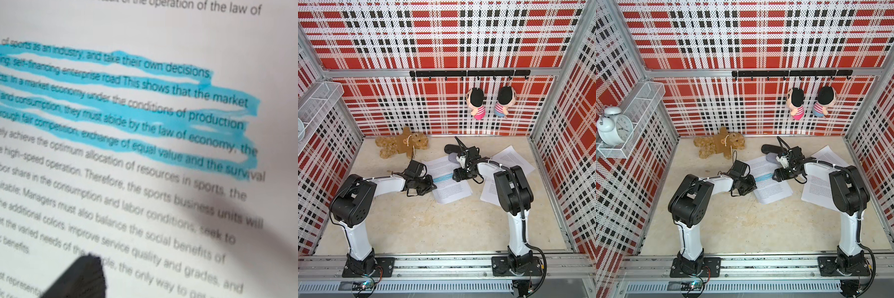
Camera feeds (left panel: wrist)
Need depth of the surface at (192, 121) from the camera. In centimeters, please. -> 11.8
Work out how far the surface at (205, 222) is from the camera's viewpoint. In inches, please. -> 4.8
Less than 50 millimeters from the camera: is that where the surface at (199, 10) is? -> no
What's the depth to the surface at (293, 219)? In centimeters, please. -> 10.6
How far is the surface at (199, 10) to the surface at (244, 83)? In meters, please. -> 0.025
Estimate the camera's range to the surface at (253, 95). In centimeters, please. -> 10.5
